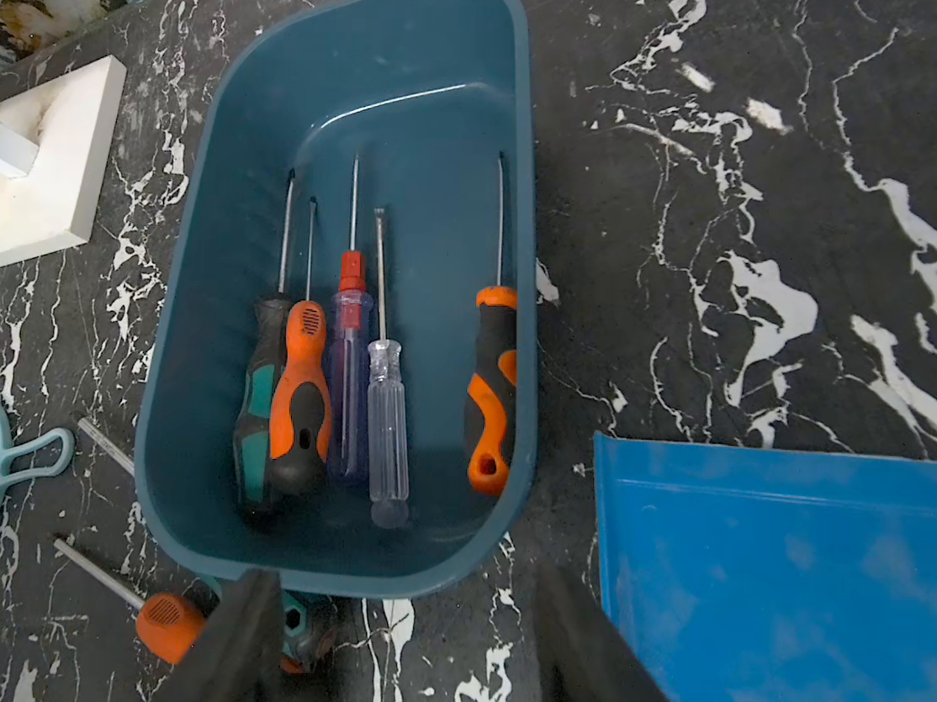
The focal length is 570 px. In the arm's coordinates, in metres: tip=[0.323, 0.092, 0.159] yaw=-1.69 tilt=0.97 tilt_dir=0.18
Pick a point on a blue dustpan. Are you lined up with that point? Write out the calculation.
Blue dustpan: pixel (829, 593)
Going straight down, the gripper lands at: (558, 582)
Error right in the picture ≈ 0.086 m
Error up in the picture ≈ -0.002 m
Picture right, in the arm's axes = (cos(yaw), sin(yaw)) = (cos(-1.69), sin(-1.69)) = (-0.119, -0.993)
Picture up, in the arm's axes = (-sin(yaw), cos(yaw)) = (0.993, -0.119)
Move = error right × picture right + error up × picture up = 0.086 × (-0.119, -0.993) + (-0.002) × (0.993, -0.119) = (-0.012, -0.085) m
Goal = tip + move = (0.323, 0.092) + (-0.012, -0.085) = (0.311, 0.007) m
Length of the move = √((-0.012)² + (-0.085)²) = 0.086 m
Lined up (within 0.02 m)? 0.086 ≥ 0.02, so no
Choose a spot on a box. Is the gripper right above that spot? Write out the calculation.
Box: pixel (367, 52)
Going straight down, the gripper lands at: (558, 582)
Error right in the picture ≈ -0.072 m
Error up in the picture ≈ 0.240 m
Picture right, in the arm's axes = (cos(yaw), sin(yaw)) = (cos(-1.69), sin(-1.69)) = (-0.119, -0.993)
Picture up, in the arm's axes = (-sin(yaw), cos(yaw)) = (0.993, -0.119)
Move = error right × picture right + error up × picture up = -0.072 × (-0.119, -0.993) + 0.240 × (0.993, -0.119) = (0.247, 0.043) m
Goal = tip + move = (0.323, 0.092) + (0.247, 0.043) = (0.570, 0.135) m
Length of the move = √(0.247² + 0.043²) = 0.251 m
Lined up (within 0.02 m)? 0.251 ≥ 0.02, so no
